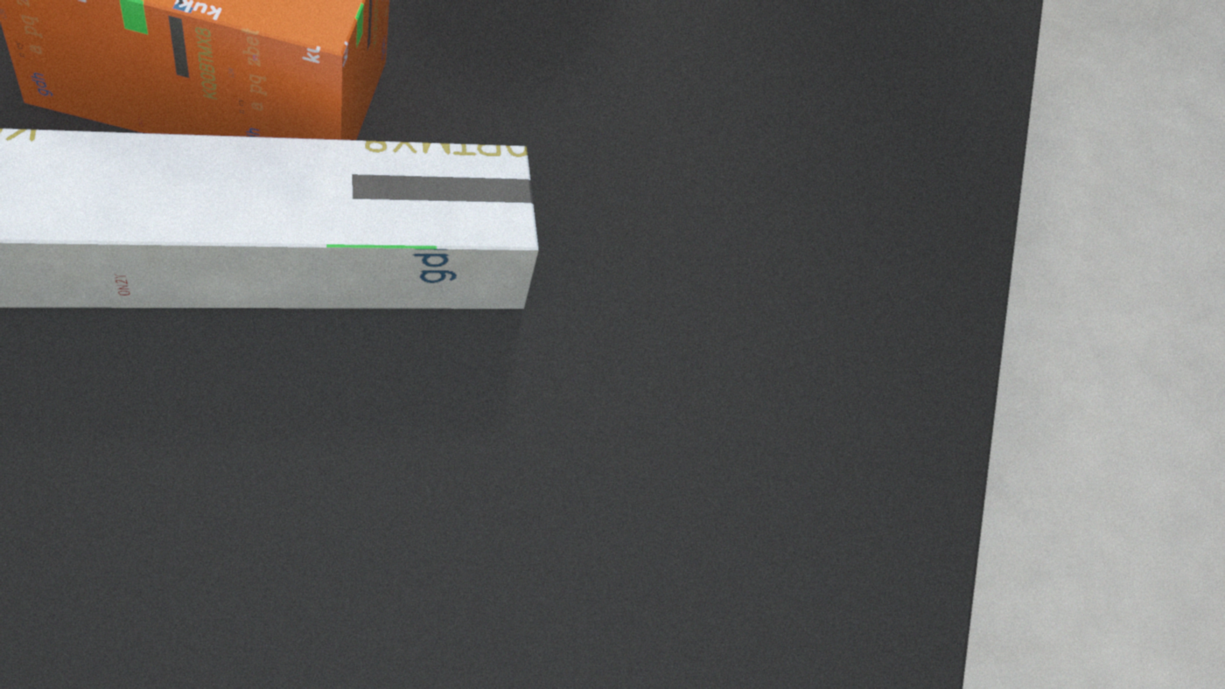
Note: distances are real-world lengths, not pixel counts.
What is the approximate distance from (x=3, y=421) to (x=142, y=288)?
6.0 centimetres

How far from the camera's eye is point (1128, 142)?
150.3cm

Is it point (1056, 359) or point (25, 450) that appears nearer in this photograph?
point (25, 450)

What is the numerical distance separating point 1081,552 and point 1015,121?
0.735m

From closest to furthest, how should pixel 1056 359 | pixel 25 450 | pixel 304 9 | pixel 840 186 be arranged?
pixel 25 450 < pixel 304 9 < pixel 840 186 < pixel 1056 359

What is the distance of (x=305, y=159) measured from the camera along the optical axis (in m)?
0.423

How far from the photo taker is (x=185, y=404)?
0.408m

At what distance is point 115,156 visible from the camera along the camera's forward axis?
40.8 centimetres

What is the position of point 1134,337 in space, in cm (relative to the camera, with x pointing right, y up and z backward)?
(57.0, 0.8, -133.7)

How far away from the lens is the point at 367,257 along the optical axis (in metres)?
0.415

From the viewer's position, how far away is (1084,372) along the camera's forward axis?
1296 millimetres

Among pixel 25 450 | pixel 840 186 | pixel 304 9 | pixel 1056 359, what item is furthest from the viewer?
pixel 1056 359

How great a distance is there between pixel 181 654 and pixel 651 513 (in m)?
0.156

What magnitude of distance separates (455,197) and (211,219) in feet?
0.268

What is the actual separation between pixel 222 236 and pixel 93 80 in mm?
95

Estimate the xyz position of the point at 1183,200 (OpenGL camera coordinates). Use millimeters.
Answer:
(684, 172, -1467)

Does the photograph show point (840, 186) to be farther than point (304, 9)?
Yes

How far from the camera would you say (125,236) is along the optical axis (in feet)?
1.289

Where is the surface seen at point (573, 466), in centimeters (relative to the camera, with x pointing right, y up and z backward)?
(-1.4, -4.2, -42.5)

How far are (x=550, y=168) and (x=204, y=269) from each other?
5.79 inches

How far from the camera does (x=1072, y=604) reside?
1.145 m

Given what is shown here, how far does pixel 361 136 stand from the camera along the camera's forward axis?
483 mm
